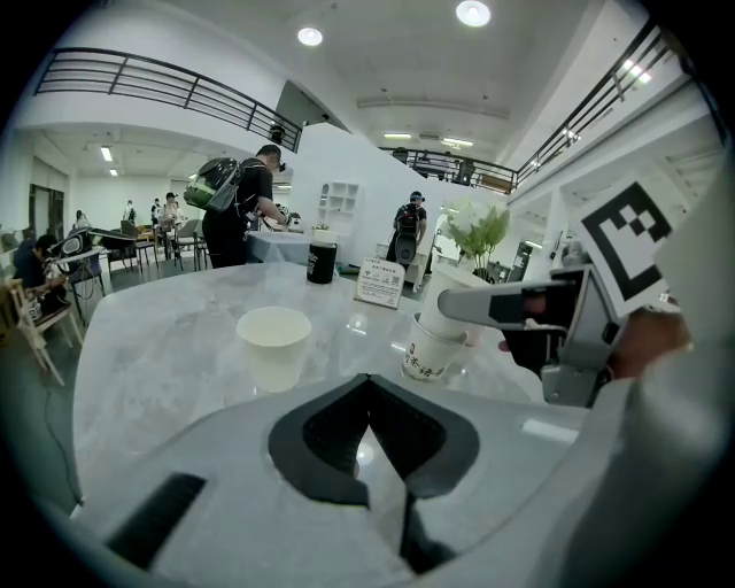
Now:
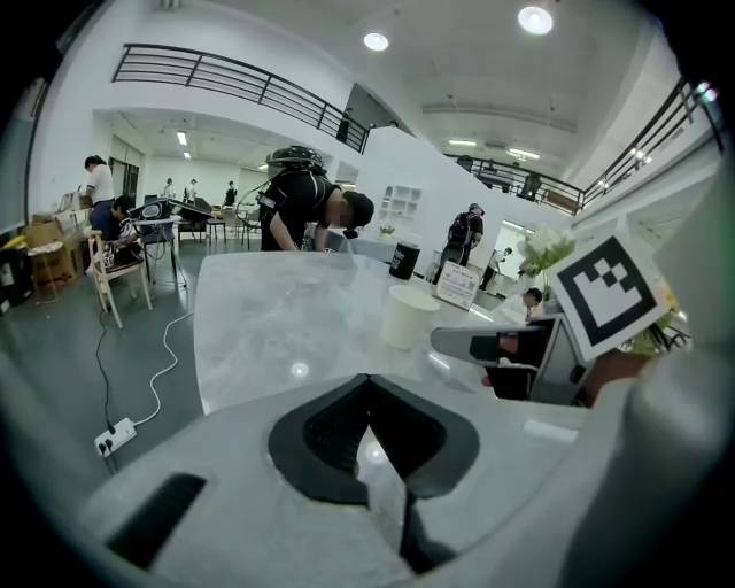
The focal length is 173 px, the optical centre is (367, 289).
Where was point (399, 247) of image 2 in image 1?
[312, 249]
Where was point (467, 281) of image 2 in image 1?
[391, 276]
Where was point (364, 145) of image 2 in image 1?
[298, 143]
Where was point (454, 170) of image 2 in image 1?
[390, 163]
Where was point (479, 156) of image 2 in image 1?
[414, 148]
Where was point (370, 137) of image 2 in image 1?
[303, 135]
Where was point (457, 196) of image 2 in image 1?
[395, 188]
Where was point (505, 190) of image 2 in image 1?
[441, 177]
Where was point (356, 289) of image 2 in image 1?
[250, 310]
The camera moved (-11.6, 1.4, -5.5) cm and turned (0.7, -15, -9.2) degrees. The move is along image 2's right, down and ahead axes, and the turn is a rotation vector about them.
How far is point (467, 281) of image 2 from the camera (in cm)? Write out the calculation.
Match in image 1: (391, 276)
Lens distortion: too large to triangulate
Depth by eye ≈ 47.0 cm
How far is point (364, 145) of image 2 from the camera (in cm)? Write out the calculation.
Match in image 1: (298, 143)
Lens distortion: too large to triangulate
Depth by eye ≈ 397.1 cm
